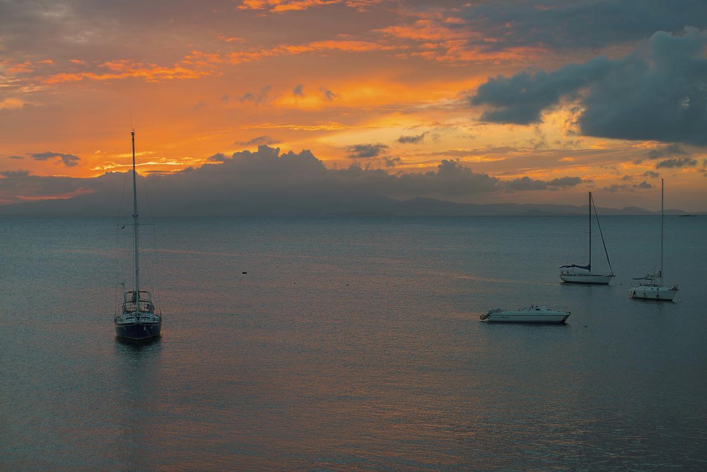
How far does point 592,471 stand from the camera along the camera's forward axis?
115 feet

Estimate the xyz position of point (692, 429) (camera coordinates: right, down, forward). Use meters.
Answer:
(23.04, 13.16, 40.78)

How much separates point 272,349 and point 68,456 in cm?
2716

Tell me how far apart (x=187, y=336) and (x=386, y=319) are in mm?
25851

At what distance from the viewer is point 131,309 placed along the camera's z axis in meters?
75.9

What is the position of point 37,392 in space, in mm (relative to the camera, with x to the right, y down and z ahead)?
(-26114, 12931, 49531)

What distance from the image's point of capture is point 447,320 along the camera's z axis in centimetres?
7881

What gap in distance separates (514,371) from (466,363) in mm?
4704

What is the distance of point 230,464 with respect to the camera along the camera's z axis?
3644 centimetres

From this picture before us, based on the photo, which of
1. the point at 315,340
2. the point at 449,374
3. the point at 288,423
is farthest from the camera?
the point at 315,340

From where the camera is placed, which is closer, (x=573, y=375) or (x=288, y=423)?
(x=288, y=423)

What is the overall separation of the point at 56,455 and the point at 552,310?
60.3 metres

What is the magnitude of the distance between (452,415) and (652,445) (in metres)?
13.1

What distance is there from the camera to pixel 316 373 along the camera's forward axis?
54.2 metres

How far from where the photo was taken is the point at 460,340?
67.3 metres

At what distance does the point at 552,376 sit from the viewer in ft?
176

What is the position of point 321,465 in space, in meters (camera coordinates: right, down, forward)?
(-1.96, 13.91, 36.34)

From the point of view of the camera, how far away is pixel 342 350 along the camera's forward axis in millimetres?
62719

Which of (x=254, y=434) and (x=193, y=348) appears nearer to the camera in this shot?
(x=254, y=434)

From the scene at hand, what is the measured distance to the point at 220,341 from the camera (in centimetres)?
6688

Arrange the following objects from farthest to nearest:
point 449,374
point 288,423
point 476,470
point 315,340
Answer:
point 315,340
point 449,374
point 288,423
point 476,470

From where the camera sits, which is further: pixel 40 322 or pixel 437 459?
pixel 40 322

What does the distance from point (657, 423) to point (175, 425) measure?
3393 cm
